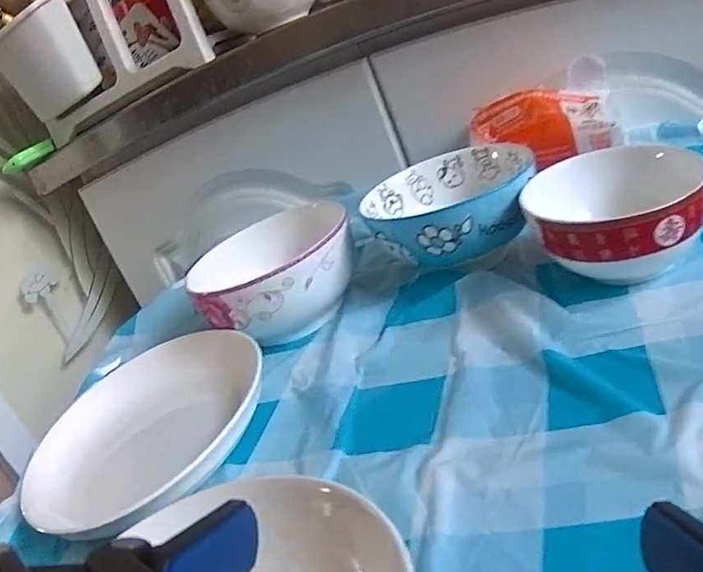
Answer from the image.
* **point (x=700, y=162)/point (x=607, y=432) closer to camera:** point (x=607, y=432)
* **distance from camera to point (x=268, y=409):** 14.0 inches
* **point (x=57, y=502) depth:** 12.9 inches
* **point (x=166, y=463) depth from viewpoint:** 13.4 inches
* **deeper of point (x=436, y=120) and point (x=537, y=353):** point (x=436, y=120)
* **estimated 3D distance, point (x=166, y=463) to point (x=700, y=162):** 13.9 inches
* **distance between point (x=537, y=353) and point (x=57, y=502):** 11.4 inches
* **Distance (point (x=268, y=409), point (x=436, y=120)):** 12.7 inches
